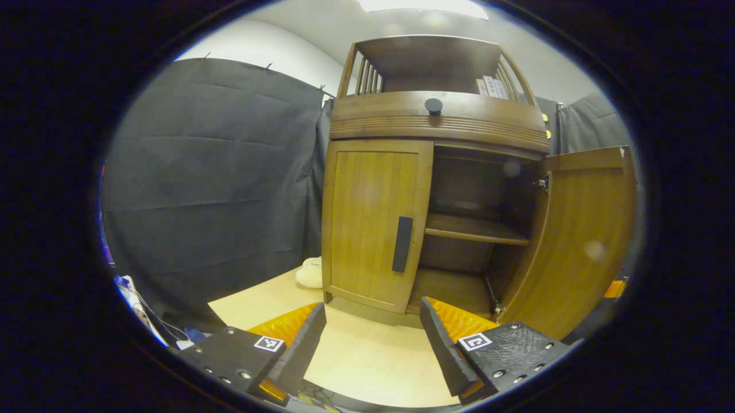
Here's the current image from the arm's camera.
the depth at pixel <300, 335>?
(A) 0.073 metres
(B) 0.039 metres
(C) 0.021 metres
A
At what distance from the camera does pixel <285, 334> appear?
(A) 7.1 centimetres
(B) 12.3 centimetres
A
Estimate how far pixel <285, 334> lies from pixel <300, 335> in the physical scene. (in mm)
9 millimetres.
